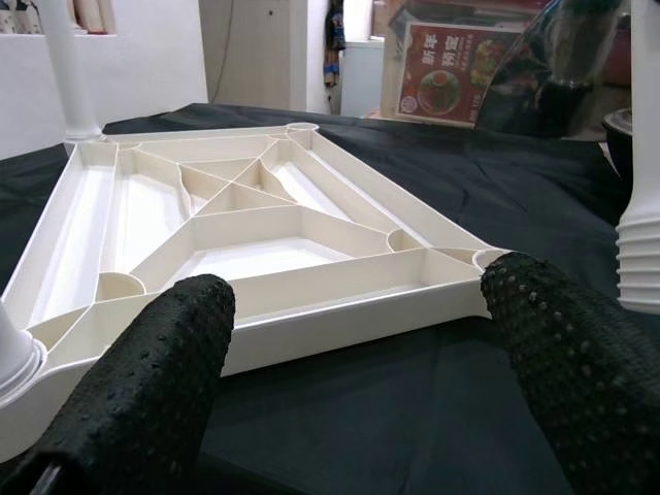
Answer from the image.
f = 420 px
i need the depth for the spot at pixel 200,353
77 millimeters
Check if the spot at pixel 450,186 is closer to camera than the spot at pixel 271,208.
No
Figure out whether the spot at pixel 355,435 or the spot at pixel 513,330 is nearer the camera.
The spot at pixel 513,330
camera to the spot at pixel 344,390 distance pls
227 millimeters
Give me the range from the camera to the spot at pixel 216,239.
334 millimeters
